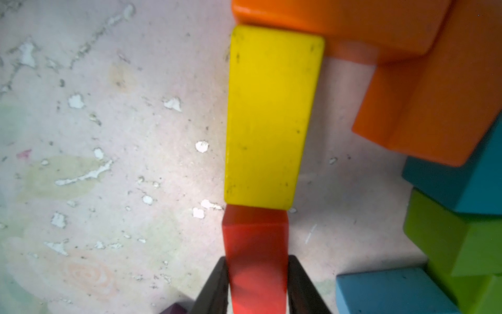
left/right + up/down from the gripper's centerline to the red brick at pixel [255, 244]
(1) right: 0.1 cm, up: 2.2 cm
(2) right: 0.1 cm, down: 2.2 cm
1
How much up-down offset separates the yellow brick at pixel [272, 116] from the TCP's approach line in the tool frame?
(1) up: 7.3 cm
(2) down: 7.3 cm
1
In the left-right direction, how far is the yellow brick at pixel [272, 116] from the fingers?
Right: 0.6 cm
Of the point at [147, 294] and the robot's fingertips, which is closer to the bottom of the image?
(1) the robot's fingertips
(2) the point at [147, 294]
2
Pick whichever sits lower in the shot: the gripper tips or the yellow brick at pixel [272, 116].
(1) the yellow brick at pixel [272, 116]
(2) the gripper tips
2
